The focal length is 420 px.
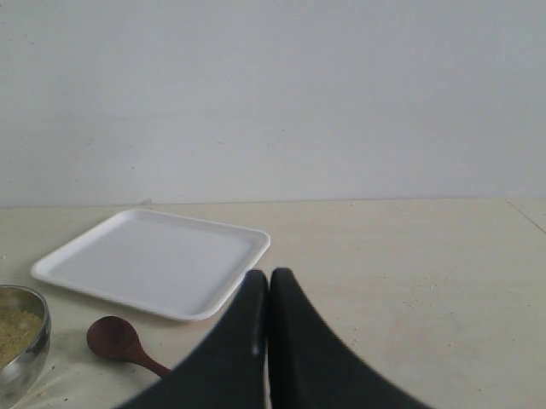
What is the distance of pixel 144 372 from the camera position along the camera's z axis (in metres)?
0.380

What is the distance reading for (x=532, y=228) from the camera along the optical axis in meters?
0.611

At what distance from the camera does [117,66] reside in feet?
2.022

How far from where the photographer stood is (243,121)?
2.141ft

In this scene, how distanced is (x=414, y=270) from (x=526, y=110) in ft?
1.074

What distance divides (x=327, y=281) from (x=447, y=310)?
0.132 m

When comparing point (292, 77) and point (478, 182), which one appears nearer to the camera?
point (292, 77)

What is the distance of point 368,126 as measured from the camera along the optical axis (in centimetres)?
65.6

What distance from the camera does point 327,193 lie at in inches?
27.82

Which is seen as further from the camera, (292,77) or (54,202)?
(54,202)

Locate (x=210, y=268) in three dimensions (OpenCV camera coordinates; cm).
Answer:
(-7.6, 10.3, 52.8)

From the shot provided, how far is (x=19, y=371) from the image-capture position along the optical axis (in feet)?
1.066

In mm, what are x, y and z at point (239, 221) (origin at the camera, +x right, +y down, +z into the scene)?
(-49, 53, 642)

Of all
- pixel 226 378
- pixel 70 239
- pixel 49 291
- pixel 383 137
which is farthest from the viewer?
pixel 383 137

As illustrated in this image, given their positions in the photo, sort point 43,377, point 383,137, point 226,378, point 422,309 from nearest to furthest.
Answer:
point 226,378 < point 43,377 < point 422,309 < point 383,137

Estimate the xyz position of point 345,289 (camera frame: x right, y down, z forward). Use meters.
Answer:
(0.085, 0.118, 0.487)

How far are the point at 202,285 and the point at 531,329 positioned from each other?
0.350 m

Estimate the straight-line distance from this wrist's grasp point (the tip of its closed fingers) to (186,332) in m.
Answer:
0.338

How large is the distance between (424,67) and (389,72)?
1.96 inches

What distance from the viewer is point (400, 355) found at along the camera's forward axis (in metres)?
0.394

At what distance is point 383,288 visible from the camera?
0.487 m

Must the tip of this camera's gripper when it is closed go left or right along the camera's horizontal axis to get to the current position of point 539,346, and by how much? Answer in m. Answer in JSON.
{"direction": "right", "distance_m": 0.255}

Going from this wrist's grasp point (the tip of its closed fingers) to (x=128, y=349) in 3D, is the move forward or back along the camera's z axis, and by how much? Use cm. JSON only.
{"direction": "forward", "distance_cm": 27.4}

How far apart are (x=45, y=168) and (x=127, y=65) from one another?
22.5 centimetres

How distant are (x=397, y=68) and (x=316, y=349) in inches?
23.69

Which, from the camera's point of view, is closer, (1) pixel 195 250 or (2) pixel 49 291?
(2) pixel 49 291

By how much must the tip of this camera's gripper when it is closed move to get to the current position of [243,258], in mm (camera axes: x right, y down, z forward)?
(-36, 62, 429)
